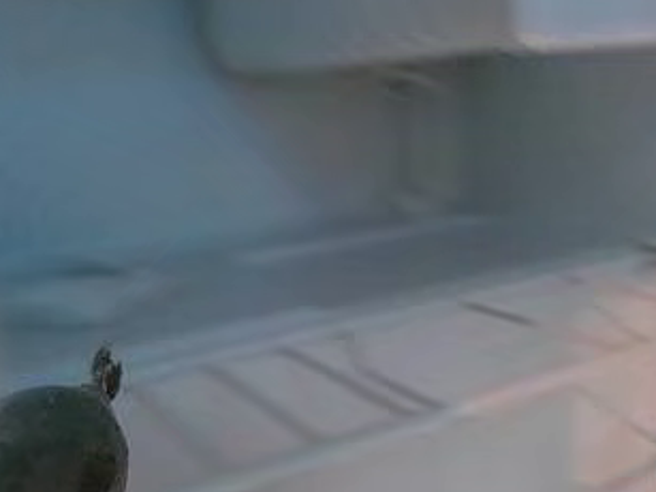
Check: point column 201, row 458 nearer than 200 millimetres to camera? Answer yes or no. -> no
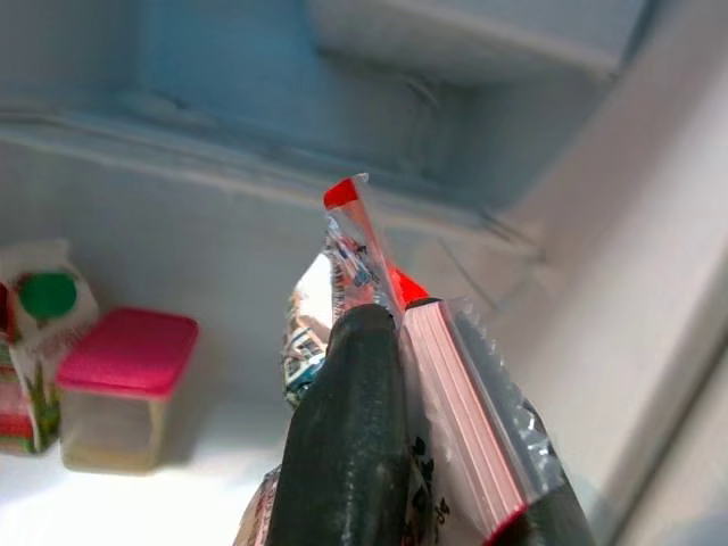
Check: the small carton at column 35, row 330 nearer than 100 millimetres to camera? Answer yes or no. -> no
